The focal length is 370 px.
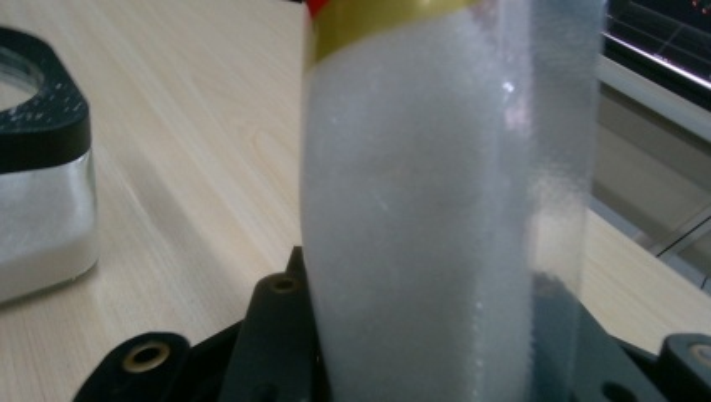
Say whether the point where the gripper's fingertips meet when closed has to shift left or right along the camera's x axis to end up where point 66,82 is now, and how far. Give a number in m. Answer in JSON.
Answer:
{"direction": "left", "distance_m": 0.109}

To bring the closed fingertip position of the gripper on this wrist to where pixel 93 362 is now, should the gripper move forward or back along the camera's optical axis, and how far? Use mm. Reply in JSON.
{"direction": "forward", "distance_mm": 29}

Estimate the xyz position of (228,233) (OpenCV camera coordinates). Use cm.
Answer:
(-7.4, 1.9, 21.4)

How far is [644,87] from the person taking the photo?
3.191 ft

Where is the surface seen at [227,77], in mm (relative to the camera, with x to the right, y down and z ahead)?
(-125, -121, 356)

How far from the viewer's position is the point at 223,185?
0.24m

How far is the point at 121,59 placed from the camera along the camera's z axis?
0.31 meters

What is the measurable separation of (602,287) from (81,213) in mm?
382

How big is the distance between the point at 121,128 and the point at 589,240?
0.44 m

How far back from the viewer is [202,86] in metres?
0.33

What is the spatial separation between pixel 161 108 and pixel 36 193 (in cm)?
18.3

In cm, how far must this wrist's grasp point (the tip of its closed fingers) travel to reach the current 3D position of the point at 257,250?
12.2

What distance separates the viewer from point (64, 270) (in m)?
0.15

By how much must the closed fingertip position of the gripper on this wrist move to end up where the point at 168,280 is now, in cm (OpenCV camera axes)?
(-10.0, 3.3, 6.6)

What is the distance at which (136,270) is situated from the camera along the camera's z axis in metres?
0.18

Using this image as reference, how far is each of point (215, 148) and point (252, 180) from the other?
41mm

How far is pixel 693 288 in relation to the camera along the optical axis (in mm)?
390

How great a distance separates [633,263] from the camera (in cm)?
38.2

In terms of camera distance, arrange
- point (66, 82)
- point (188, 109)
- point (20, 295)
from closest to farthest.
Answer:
point (66, 82) < point (20, 295) < point (188, 109)

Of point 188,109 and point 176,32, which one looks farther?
point 176,32

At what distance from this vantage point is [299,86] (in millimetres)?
404

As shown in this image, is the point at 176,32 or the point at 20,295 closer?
the point at 20,295

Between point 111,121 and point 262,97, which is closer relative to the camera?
point 111,121

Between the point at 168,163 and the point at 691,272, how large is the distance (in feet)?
5.66

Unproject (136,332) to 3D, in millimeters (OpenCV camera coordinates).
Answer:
(-93, 56, 155)

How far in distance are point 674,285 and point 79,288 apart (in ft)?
1.67

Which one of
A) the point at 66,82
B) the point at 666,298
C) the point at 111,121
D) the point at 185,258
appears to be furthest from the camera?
the point at 666,298
